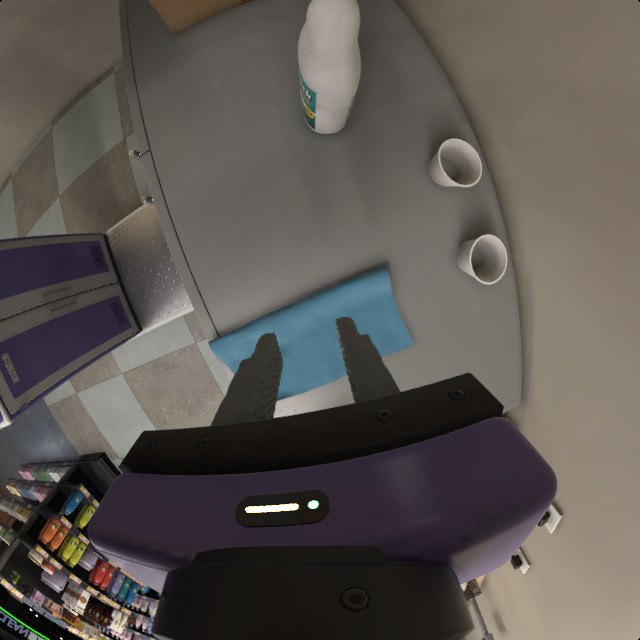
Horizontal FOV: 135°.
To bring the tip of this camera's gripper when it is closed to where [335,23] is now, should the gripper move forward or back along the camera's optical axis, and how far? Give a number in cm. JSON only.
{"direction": "back", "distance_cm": 7.5}

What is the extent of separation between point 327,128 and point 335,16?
6.05 inches

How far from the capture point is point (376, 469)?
4.9 cm

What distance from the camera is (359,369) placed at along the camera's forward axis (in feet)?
0.364

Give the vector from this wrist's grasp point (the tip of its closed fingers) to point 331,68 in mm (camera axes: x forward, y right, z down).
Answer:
(-33, 17, -217)

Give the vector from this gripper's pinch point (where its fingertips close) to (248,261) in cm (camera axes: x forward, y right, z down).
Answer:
(13.5, -8.0, -8.6)

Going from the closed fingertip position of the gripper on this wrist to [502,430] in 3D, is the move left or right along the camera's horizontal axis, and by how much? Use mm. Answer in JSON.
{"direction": "right", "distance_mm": 48}

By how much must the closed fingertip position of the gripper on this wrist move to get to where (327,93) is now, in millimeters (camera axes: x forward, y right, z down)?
(-5, 14, -213)

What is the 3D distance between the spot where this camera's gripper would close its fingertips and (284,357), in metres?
0.173

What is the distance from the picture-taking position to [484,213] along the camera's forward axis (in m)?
0.308

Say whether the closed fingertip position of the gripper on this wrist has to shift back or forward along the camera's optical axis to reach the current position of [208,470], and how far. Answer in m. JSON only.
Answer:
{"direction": "back", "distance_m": 0.128}

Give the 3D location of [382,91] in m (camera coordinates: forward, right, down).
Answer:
(0.261, 0.082, -0.299)

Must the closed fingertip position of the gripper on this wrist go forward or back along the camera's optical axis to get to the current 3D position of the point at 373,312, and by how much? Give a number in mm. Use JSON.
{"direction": "forward", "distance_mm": 155}

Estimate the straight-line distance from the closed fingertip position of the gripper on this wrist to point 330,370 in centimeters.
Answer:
18.2

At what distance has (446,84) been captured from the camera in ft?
0.833

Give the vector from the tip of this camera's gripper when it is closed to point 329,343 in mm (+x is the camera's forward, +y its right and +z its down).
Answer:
(164, 20, 16)

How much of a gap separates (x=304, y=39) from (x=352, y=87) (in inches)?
2.52

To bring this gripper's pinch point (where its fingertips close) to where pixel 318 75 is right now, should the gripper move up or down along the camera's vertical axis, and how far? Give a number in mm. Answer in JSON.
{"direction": "up", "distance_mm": 217}

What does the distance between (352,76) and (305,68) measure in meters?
0.041

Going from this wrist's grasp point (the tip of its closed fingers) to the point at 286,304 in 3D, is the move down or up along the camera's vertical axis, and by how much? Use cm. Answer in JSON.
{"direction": "up", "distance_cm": 3.4}
